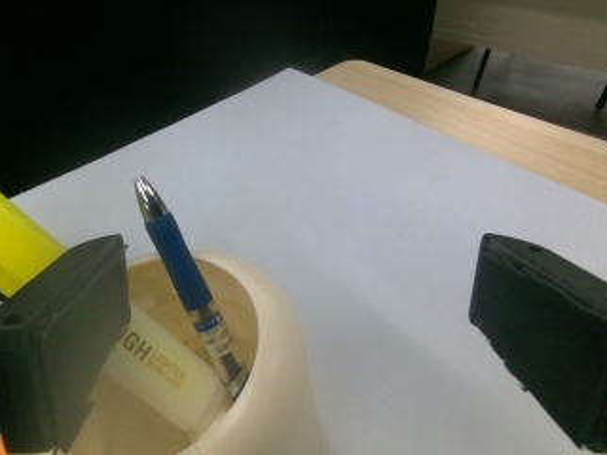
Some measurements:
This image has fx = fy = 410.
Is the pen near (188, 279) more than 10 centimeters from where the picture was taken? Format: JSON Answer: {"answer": true}
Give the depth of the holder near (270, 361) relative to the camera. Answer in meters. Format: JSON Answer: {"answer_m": 0.128}
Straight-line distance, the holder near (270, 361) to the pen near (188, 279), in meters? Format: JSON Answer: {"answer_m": 0.045}
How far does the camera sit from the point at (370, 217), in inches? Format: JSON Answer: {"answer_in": 12.1}
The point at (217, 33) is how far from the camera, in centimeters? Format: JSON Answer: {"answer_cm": 80.9}
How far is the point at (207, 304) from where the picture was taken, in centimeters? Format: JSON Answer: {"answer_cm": 15.6}
